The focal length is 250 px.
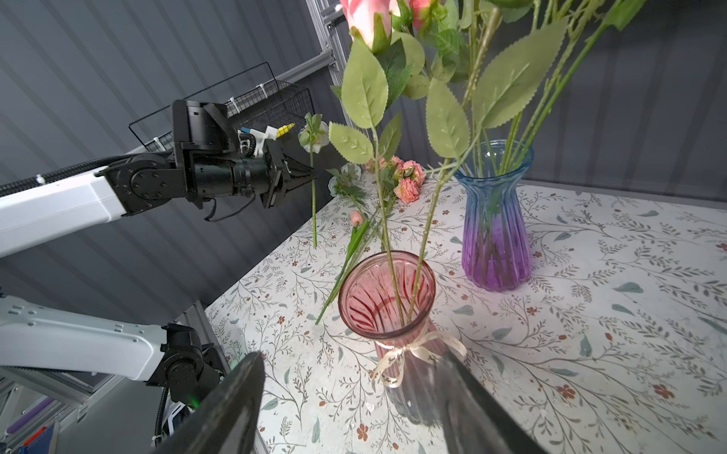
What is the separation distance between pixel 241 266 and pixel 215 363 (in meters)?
0.309

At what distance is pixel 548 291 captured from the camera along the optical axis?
40.4 cm

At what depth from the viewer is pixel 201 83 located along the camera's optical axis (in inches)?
24.59

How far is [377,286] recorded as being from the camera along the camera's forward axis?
0.295 m

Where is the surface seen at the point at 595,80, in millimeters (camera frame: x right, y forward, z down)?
(436, 451, -233)

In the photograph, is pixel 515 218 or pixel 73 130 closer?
pixel 515 218

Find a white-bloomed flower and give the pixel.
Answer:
(313,204)

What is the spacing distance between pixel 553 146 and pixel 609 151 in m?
0.091

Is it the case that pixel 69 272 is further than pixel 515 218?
Yes

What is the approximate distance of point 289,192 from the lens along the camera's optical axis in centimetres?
43.4

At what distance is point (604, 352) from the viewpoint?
0.326 meters

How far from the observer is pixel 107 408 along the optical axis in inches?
21.96

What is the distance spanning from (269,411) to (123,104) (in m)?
0.652

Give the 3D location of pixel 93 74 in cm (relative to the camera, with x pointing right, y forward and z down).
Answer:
(-51.4, 50.9, -27.6)

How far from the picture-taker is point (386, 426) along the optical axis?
0.350 meters

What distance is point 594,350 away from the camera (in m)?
0.331

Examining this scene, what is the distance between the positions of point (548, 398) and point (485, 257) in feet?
0.580

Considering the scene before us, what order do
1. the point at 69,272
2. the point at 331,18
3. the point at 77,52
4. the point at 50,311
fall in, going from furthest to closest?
1. the point at 331,18
2. the point at 69,272
3. the point at 77,52
4. the point at 50,311
